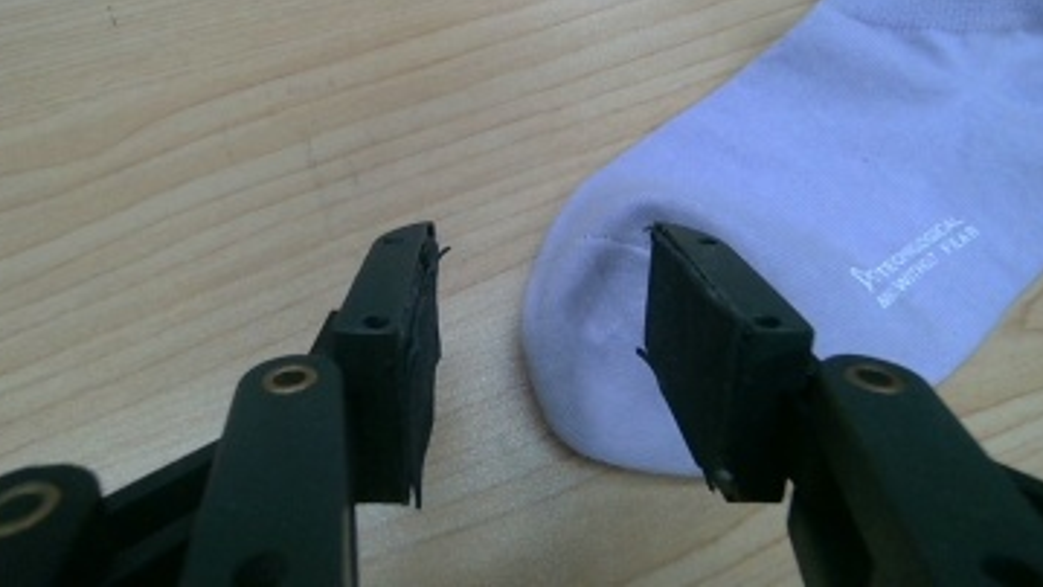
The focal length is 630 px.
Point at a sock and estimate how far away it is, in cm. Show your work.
Position in the image: (884, 161)
Edge pixels: (727, 86), (955, 368)
Size in pixels = sqrt((955 - 727)^2 + (368 - 86)^2) = 363 px
Actual size: about 8.3 cm
Depth = focal length * actual size / size in pixels = 630 * 8.3 / 363 = 14.4 cm
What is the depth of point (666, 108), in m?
0.17
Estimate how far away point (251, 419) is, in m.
0.06
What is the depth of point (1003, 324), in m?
0.14
